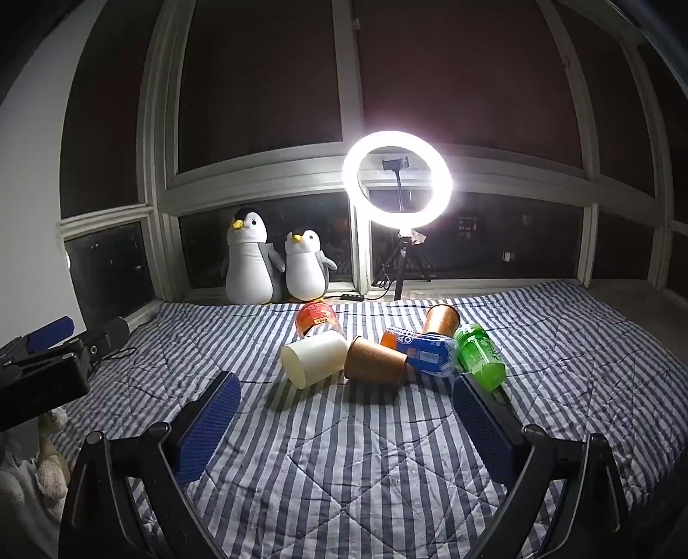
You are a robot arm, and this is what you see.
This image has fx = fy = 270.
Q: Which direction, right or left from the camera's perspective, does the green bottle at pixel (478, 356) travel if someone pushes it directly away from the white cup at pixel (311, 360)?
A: right
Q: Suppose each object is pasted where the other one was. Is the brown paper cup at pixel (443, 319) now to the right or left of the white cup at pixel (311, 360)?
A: left
